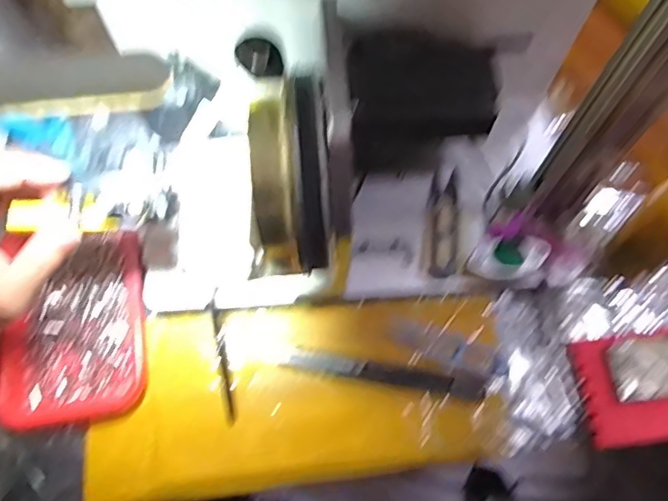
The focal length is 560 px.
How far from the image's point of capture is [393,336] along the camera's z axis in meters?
0.440

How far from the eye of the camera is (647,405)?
1.375 feet

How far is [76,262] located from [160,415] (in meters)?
0.148

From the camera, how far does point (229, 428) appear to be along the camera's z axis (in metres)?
0.419

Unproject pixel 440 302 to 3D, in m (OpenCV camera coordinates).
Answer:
(0.087, 0.043, 0.454)

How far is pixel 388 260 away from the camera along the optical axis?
17.61 inches

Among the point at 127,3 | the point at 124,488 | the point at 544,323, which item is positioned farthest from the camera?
the point at 544,323

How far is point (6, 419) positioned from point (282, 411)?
0.654 ft

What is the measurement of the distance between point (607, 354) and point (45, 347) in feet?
1.438

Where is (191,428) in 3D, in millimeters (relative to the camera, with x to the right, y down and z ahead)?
(-106, 133, 417)

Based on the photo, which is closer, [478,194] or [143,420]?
[143,420]

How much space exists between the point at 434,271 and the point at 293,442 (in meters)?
0.170

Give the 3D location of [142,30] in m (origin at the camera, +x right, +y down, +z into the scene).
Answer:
(-0.133, -0.152, 0.387)

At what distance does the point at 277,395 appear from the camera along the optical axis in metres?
0.429

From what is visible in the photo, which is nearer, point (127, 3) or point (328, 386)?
point (127, 3)

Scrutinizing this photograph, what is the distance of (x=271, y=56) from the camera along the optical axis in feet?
0.999

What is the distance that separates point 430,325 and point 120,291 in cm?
25.1

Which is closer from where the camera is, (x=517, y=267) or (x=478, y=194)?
(x=517, y=267)

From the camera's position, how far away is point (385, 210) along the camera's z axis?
0.456 meters

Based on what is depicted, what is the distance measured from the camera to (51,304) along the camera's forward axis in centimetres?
45.1

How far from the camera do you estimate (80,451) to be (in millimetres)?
423

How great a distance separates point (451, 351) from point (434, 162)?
0.525ft

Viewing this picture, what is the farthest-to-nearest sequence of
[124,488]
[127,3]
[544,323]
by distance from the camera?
1. [544,323]
2. [124,488]
3. [127,3]
